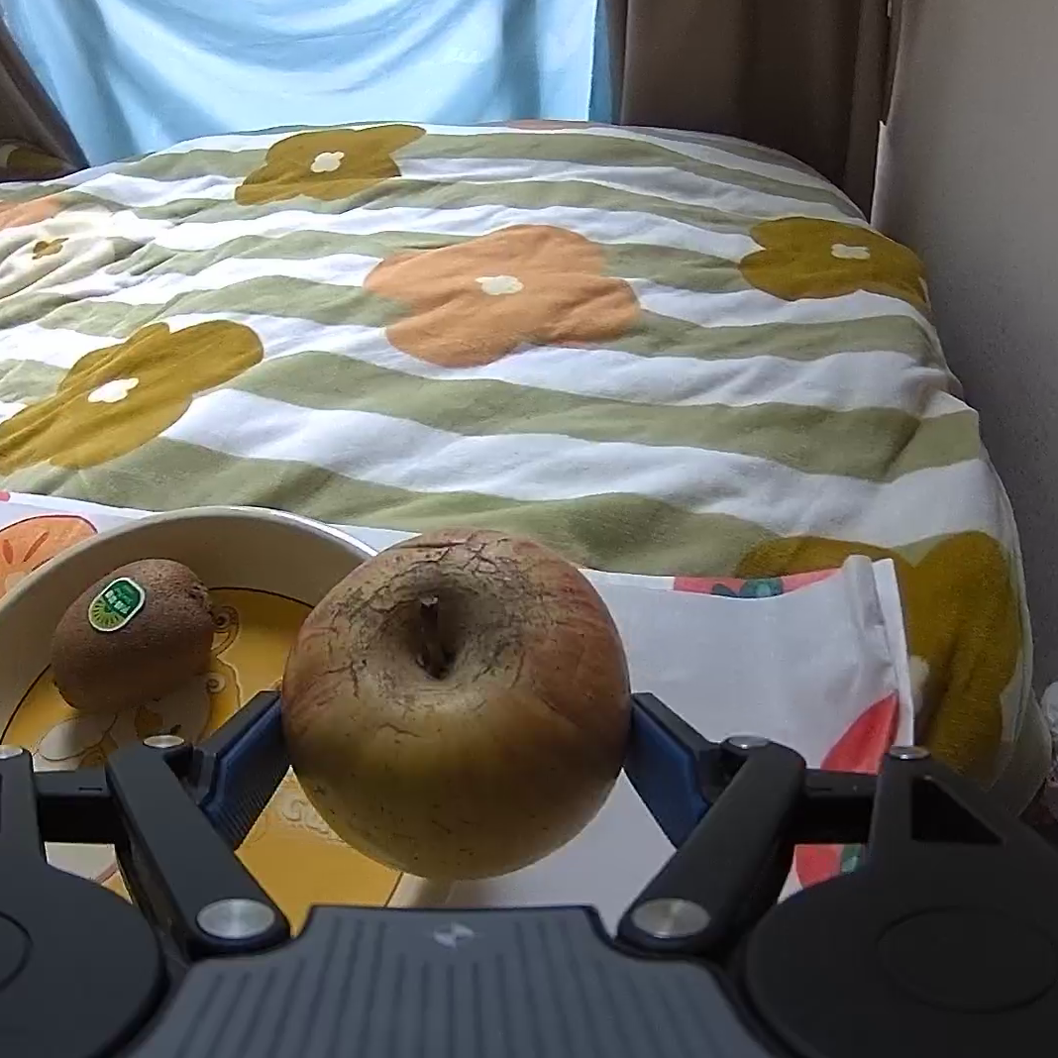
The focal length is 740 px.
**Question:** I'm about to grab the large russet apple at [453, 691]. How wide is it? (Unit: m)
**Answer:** 0.058 m

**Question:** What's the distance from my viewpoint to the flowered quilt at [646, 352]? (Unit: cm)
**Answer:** 66.1 cm

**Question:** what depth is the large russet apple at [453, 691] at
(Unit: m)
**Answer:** 0.113 m

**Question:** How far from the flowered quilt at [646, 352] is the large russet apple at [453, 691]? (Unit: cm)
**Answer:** 60.9 cm

